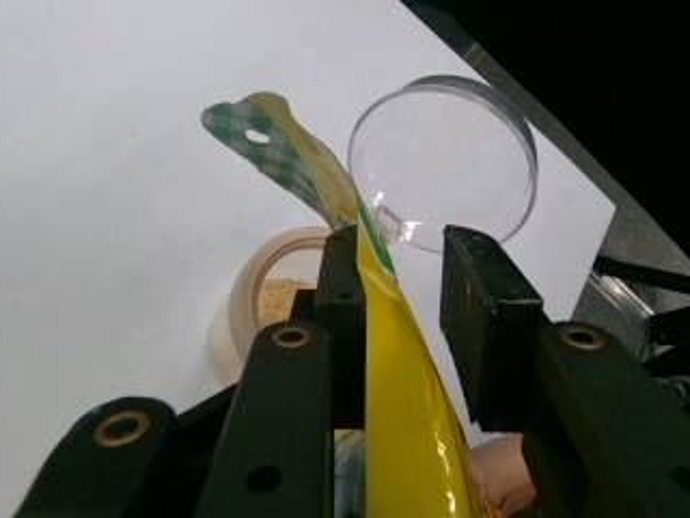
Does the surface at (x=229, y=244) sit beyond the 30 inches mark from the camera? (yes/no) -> No
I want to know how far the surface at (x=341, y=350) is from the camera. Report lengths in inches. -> Approximately 3.2 inches.
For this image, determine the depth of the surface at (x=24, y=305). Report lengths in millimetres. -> That's 249 millimetres.
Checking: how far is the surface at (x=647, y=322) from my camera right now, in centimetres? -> Its depth is about 137.4 centimetres.
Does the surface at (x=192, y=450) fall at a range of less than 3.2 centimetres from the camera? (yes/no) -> No
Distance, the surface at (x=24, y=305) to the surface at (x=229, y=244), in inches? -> About 4.4 inches apart.
